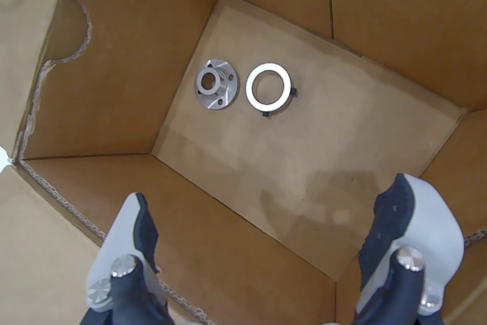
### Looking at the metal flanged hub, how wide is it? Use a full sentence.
The real width of the metal flanged hub is roughly 49 millimeters.

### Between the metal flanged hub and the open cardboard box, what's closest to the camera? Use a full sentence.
Measured from the camera, the closer of the metal flanged hub and the open cardboard box is the open cardboard box.

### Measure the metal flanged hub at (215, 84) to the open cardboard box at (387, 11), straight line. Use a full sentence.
The distance of the metal flanged hub from the open cardboard box is about 181 millimeters.

